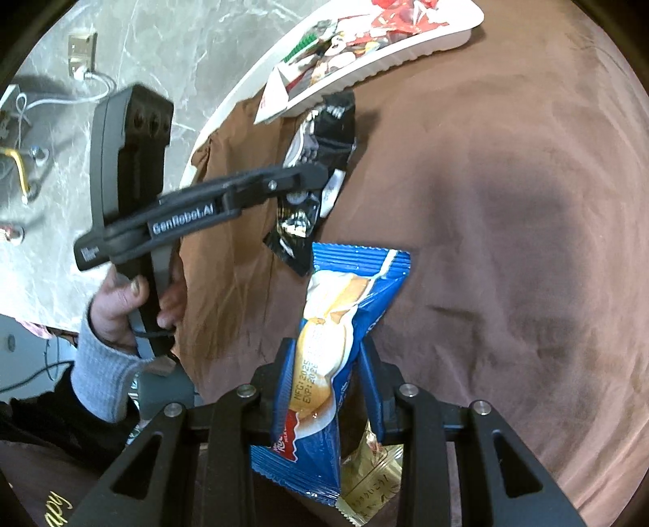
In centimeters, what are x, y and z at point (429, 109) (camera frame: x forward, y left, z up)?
(12.8, -7.0, 11.4)

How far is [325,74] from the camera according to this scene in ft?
0.626

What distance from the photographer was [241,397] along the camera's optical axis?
0.072 metres

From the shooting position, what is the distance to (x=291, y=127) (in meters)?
0.258

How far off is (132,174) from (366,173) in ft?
0.514

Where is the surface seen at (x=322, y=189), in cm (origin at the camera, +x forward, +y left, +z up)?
(17.6, 0.1, 6.6)

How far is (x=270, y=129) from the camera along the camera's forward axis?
0.981 ft

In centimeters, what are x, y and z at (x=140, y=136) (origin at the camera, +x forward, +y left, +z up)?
(10.5, 11.4, 8.9)

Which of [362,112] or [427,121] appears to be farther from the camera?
[362,112]

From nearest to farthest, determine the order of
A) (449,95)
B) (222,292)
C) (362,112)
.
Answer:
(449,95) < (362,112) < (222,292)

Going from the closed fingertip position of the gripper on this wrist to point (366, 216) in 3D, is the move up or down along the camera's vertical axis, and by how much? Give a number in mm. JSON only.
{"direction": "up", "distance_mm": 78}

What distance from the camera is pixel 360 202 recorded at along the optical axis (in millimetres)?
165

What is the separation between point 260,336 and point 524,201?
0.244 m

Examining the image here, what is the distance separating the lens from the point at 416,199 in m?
0.135

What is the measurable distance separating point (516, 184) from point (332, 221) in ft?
0.420

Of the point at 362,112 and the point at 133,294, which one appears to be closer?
the point at 133,294

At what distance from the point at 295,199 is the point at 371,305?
0.100 metres

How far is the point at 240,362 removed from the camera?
0.264 meters

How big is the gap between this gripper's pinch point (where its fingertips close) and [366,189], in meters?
0.107

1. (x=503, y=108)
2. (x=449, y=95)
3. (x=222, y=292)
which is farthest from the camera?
(x=222, y=292)

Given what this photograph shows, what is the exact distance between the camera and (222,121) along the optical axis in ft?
1.606

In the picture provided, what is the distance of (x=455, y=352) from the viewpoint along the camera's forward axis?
0.115 metres

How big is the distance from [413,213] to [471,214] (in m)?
0.035

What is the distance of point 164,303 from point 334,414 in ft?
0.434

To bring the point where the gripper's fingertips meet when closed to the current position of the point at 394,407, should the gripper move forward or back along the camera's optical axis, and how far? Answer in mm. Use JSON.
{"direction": "back", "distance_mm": 58}

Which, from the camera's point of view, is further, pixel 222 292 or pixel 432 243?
pixel 222 292

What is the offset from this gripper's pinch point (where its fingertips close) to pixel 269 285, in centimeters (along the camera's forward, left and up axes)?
(11.0, 5.4, 3.1)
